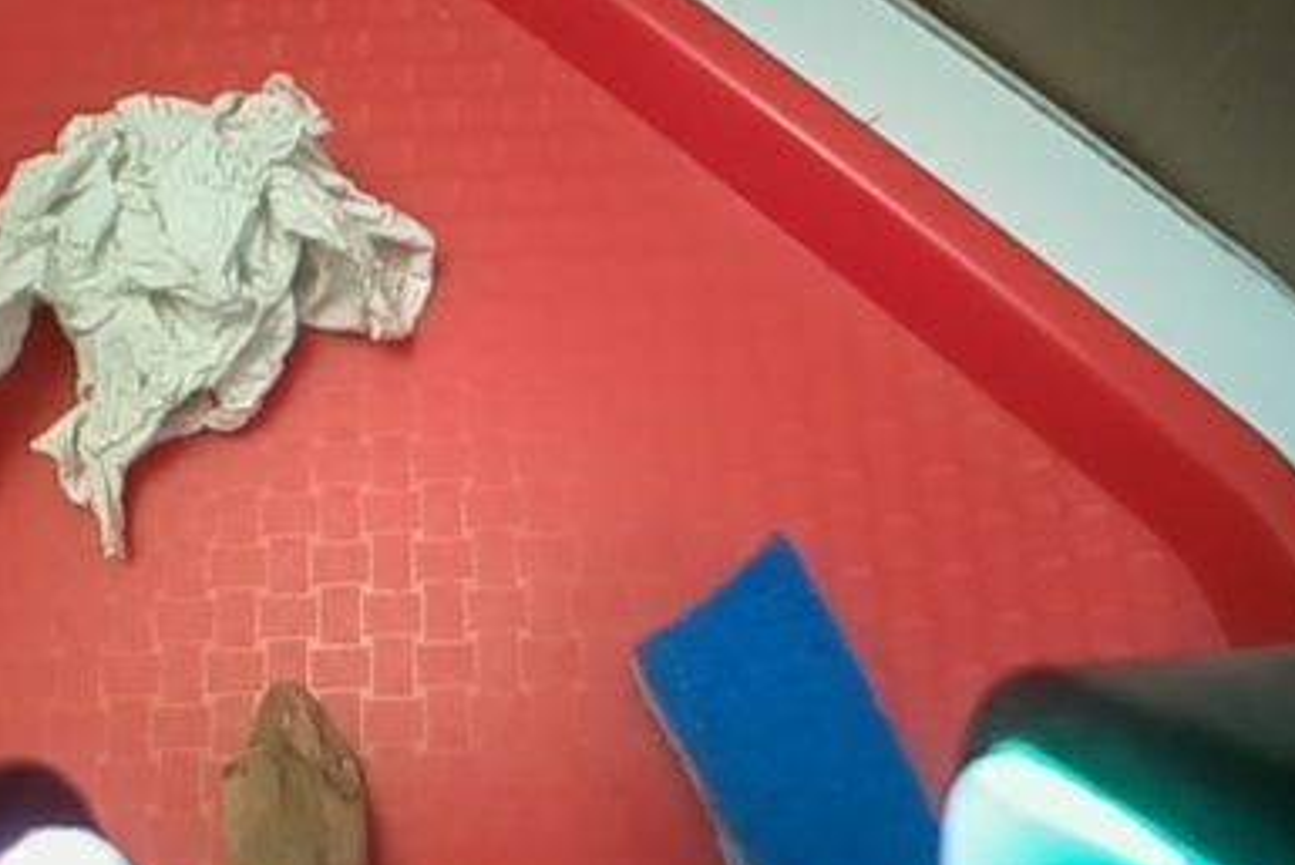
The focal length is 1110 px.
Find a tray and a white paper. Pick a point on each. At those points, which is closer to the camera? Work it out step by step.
Tray: at (718, 328), depth ~ 19.4 cm
White paper: at (186, 233), depth ~ 17.1 cm
Depths: 17.1 < 19.4
Closer to the camera: white paper
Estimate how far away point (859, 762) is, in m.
0.151
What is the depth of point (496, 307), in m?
0.195
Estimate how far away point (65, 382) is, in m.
0.189
